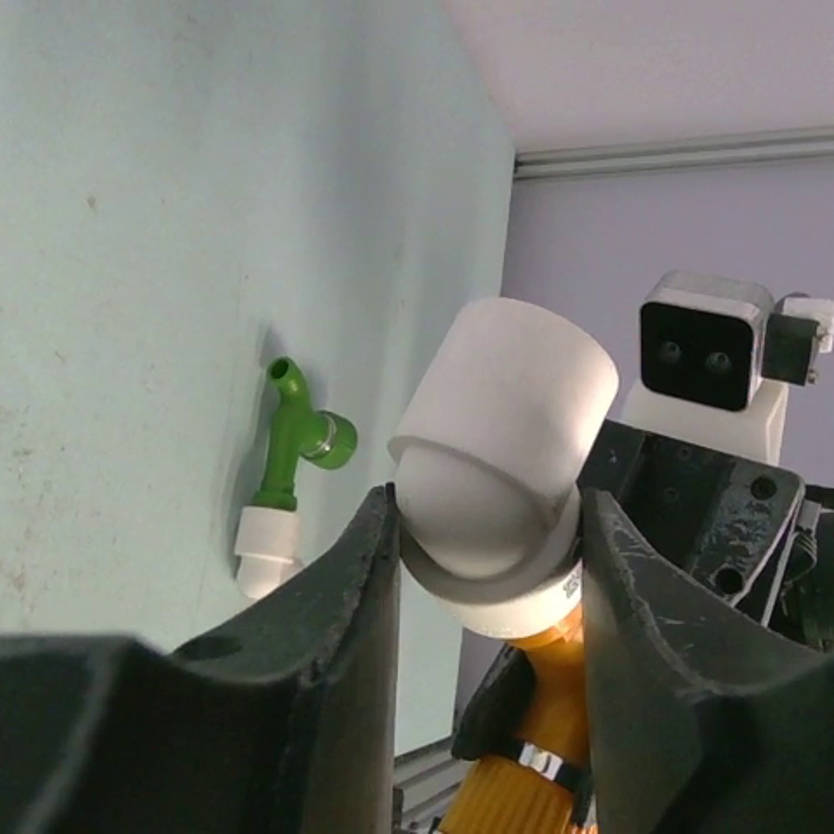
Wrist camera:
[INFO] the white elbow fitting seen at (515, 395) camera range: 13.6cm
[INFO] the green faucet seen at (310, 435) camera range: 48.7cm
[INFO] the white elbow fitting seen at (515, 395) span: 6.3cm
